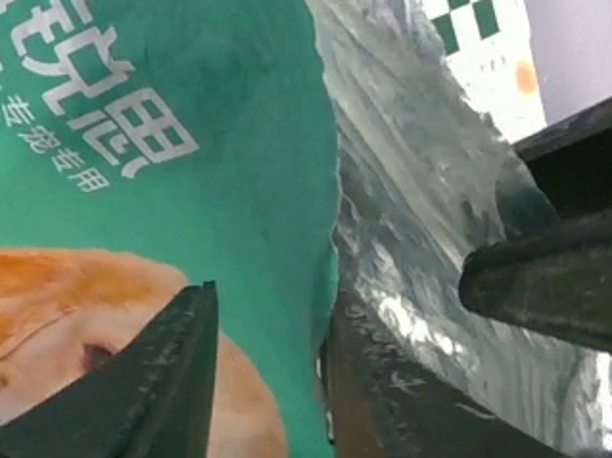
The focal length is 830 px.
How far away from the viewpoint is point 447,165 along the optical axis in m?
0.142

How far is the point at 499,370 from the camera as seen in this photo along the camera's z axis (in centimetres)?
15.7

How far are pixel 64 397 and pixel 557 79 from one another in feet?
2.842

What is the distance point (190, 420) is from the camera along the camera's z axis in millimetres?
108

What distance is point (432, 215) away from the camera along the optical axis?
14.5 centimetres

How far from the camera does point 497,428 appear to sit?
8.4cm

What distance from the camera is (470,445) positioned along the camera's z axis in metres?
0.079

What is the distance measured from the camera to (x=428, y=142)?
0.461 ft

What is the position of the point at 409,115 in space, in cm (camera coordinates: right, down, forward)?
(1.7, -1.9, 13.8)

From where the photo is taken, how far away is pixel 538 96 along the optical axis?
2.826 ft

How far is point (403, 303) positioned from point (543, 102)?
2.677 ft

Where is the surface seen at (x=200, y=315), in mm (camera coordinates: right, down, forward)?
(-16, 13, 125)

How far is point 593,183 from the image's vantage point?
154mm

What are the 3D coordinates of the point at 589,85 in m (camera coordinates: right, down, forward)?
(0.297, -0.152, 0.868)
